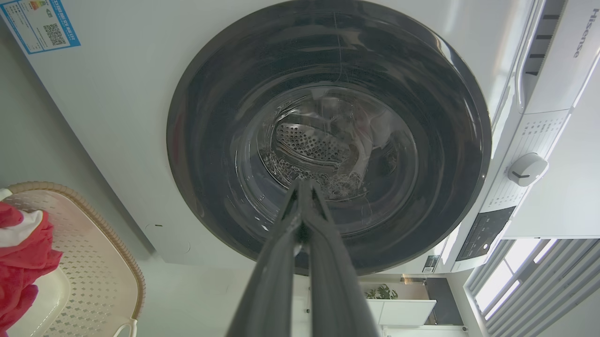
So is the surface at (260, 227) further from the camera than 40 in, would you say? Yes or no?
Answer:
no
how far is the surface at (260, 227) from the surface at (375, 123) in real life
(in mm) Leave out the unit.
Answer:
276
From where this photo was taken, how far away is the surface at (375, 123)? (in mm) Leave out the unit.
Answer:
334
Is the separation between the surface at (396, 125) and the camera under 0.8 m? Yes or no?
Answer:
yes
